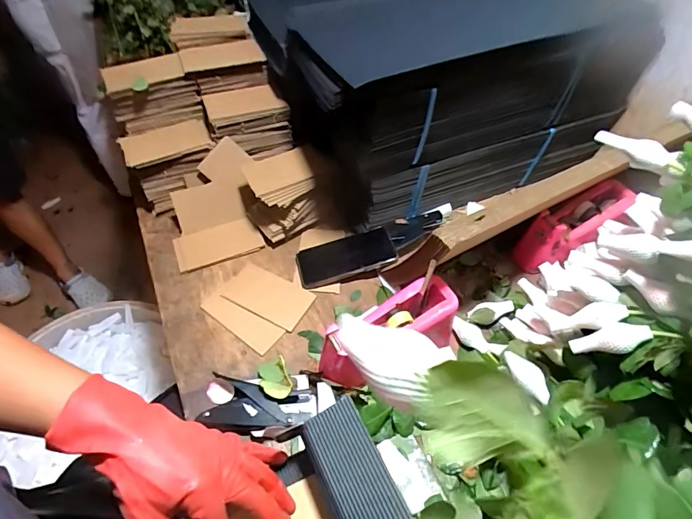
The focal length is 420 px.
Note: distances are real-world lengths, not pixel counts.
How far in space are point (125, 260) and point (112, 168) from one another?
444mm

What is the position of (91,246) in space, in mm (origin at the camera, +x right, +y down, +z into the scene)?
(-1203, -62, 1963)

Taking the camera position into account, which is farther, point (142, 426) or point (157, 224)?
point (157, 224)

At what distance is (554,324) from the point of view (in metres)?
0.529

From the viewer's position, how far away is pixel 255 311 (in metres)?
0.670

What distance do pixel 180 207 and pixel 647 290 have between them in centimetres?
73.7

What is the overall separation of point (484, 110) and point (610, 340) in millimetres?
378

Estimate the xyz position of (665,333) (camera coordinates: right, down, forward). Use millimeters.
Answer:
(350, 81, 456)

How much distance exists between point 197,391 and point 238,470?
0.811ft

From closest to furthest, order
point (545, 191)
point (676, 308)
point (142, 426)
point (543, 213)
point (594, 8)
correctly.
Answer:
point (142, 426), point (676, 308), point (545, 191), point (543, 213), point (594, 8)

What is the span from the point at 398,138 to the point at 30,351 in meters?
0.512

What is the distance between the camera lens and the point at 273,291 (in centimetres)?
68.8

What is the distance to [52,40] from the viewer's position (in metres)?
1.583

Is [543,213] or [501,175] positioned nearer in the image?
[543,213]

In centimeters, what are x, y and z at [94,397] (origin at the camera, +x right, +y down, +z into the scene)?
(-21.0, 11.5, 34.7)

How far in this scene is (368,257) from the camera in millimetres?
698

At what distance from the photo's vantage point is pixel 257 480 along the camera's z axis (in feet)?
1.228

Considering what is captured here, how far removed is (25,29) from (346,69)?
1.420 metres

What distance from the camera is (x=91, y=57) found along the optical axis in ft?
5.144

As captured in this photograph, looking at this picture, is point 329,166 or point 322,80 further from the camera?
point 329,166

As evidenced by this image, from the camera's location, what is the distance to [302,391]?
22.55 inches

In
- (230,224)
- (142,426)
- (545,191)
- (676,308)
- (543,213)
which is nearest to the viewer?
(142,426)

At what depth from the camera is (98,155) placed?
6.610 ft
